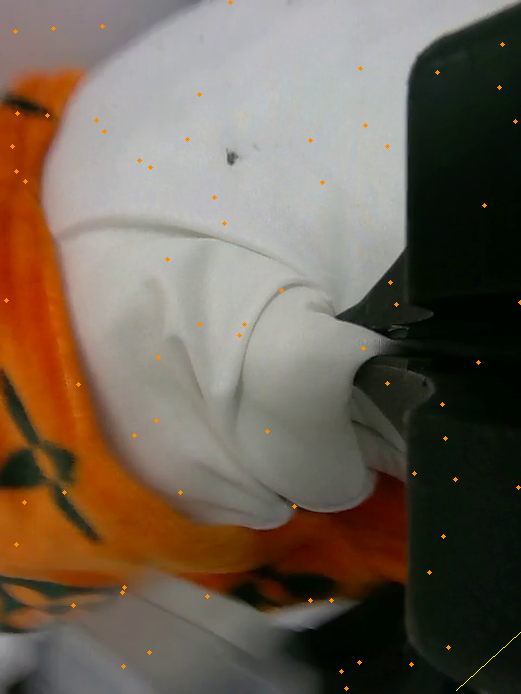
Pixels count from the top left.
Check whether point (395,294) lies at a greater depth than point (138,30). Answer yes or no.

no

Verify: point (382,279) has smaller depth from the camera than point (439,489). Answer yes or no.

no

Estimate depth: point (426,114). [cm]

3.3 cm

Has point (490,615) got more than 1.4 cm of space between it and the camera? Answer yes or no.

yes

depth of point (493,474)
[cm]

3.1 cm

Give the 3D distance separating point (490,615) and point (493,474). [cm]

1.0 cm

